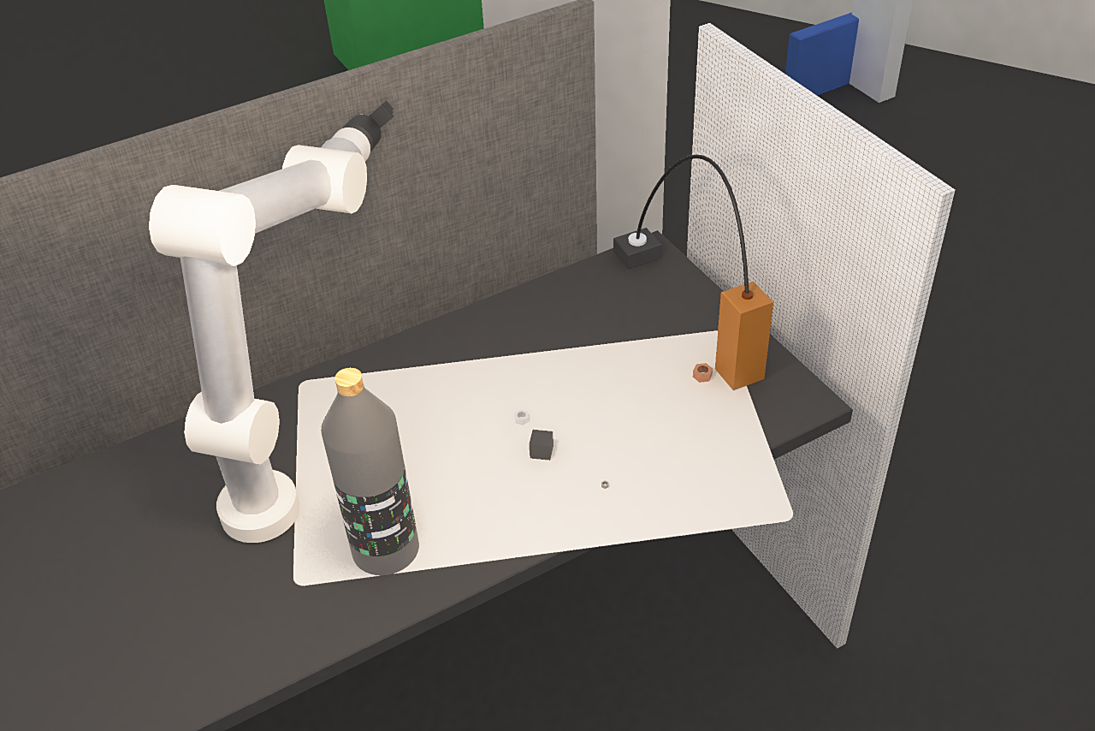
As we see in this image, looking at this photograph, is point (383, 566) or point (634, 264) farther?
point (634, 264)

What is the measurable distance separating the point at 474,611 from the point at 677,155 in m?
1.603

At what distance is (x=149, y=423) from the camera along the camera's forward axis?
1978 millimetres

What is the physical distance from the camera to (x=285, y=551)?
1538 millimetres

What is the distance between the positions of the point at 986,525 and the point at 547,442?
1.157 meters

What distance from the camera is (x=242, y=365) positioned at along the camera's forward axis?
1404mm

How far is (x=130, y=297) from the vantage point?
1.814m

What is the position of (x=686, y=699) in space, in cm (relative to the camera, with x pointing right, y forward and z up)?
(24.7, 209.3, -59.4)

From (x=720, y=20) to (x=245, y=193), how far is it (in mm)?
2853

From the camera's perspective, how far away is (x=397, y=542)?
1470 mm

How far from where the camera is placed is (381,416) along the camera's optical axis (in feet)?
4.438

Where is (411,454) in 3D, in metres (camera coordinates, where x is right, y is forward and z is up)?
(-0.190, 1.653, -0.124)

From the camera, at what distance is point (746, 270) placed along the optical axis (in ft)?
5.325

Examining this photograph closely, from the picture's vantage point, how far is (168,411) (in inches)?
78.10

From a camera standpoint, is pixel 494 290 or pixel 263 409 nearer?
pixel 263 409

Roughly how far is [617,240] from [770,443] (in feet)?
1.550

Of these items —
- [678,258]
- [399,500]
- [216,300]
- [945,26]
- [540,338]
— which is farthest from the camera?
[945,26]
